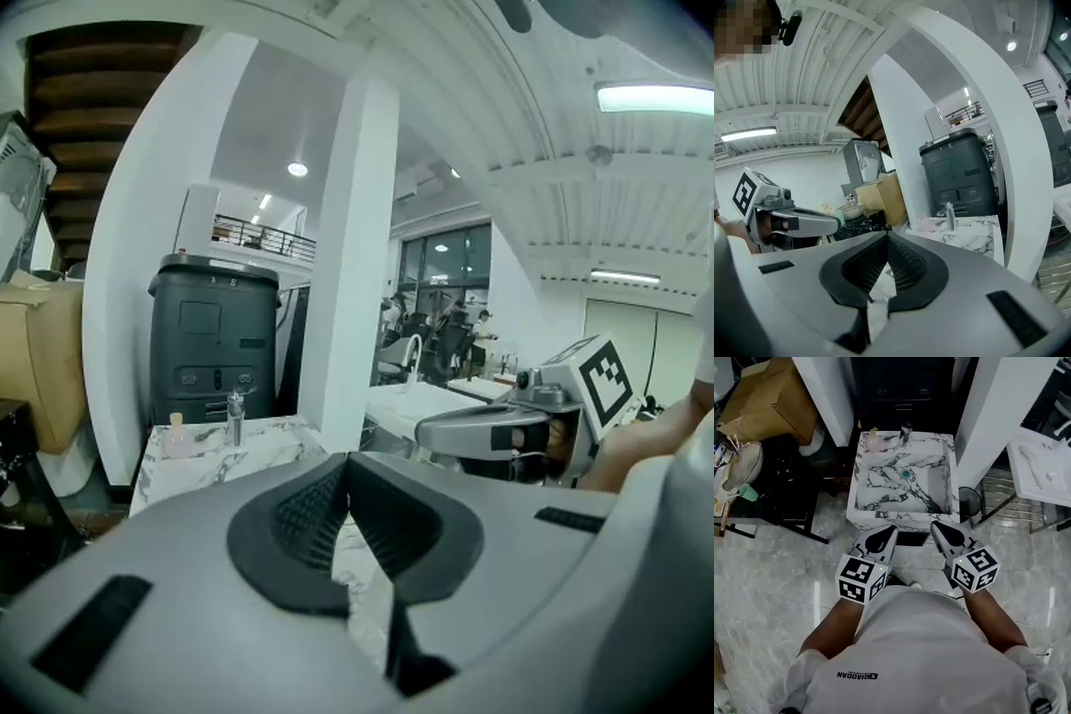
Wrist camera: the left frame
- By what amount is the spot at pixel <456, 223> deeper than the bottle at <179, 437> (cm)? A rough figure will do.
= 453
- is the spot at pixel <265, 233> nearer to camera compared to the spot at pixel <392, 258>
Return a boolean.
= true
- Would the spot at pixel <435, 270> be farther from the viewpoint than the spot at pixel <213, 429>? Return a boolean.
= true
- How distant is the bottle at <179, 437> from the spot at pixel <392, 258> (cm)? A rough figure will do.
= 760
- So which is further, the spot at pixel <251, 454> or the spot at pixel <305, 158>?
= spot at pixel <305, 158>
